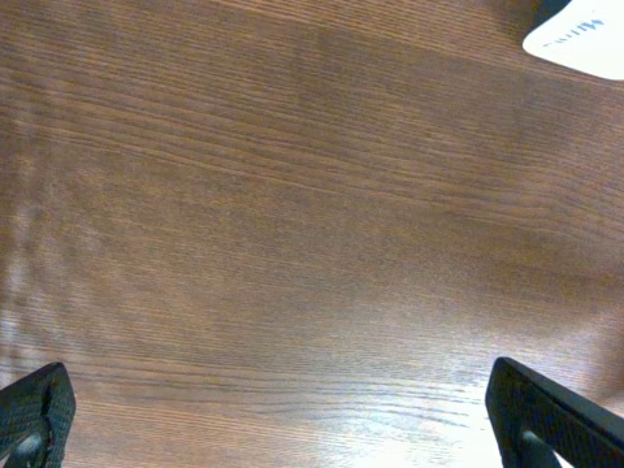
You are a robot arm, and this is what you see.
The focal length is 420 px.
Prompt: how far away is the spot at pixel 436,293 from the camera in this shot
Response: Looks like 31.9 centimetres.

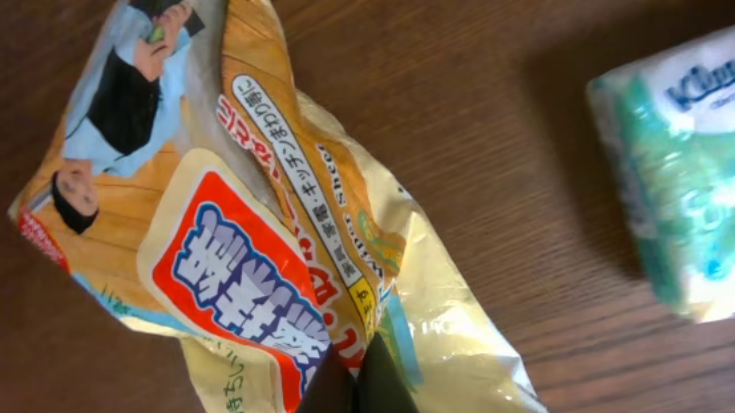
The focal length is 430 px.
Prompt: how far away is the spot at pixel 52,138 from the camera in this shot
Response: Looks like 16.7 centimetres.

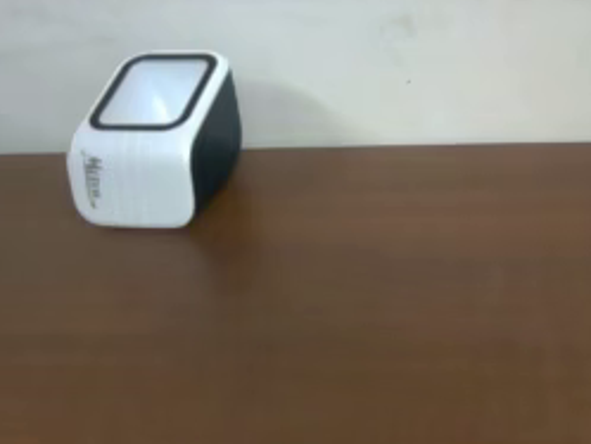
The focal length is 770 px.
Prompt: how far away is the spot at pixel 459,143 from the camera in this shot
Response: Looks like 62.1 centimetres.

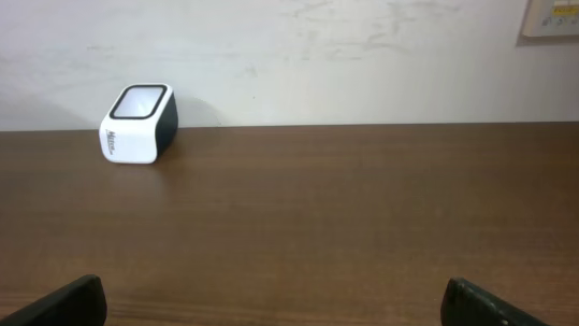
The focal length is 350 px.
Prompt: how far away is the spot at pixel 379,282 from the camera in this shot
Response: Looks like 31.2 centimetres.

